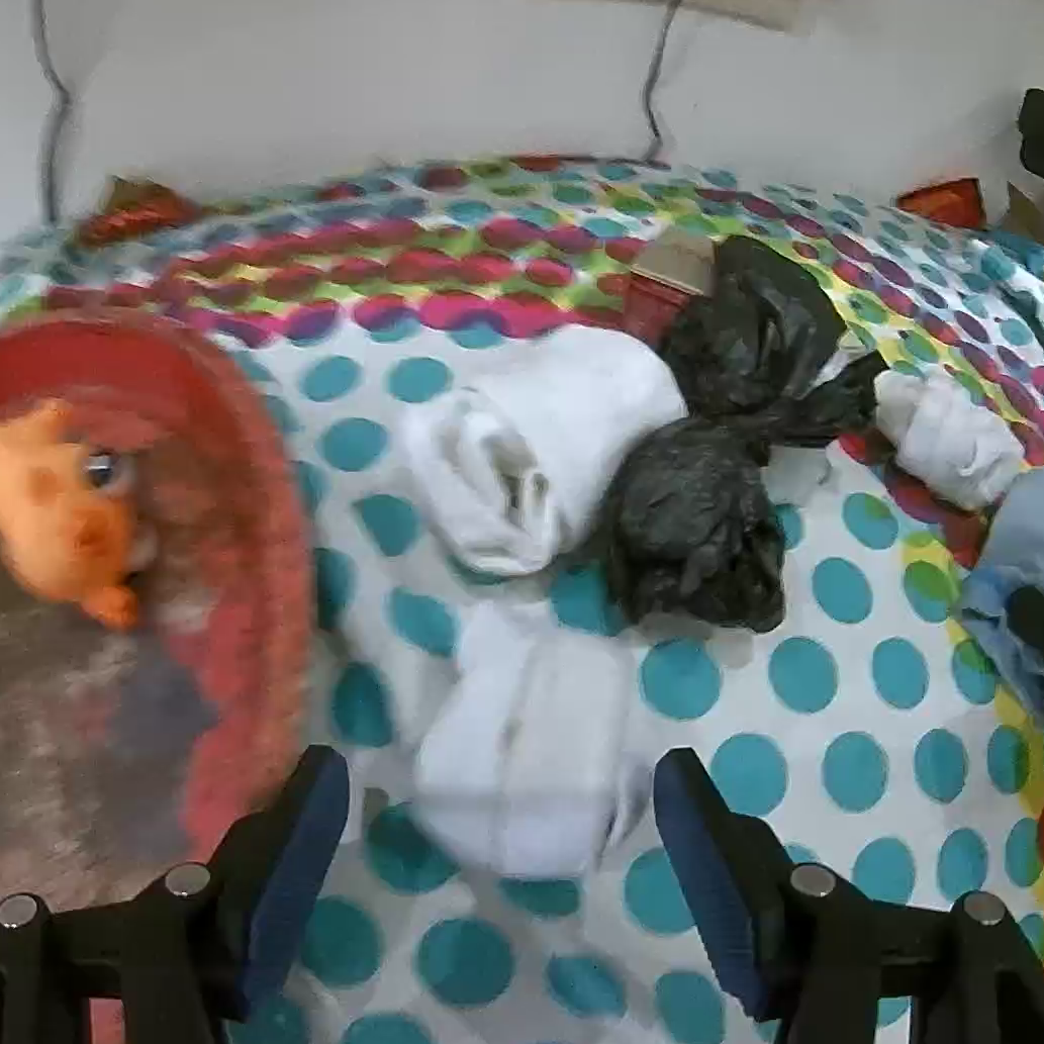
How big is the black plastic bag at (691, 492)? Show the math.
Physical span ≈ 5.0 cm
Opposite edges: (690, 613), (693, 418)
Apparent span = √((693 − 690)² + (613 − 418)²) = 195 px
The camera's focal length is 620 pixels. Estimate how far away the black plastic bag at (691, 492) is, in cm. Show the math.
Depth = focal length × physical span ÷ apparent span = 620 × 5.0 ÷ 195 = 15.9 cm
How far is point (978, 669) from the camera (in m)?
0.17
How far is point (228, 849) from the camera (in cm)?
7.9
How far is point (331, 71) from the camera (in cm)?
24.4
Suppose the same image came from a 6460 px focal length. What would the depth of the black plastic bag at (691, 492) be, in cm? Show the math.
Depth = focal length × physical span ÷ apparent span = 6460 × 5.0 ÷ 195 = 165.6 cm
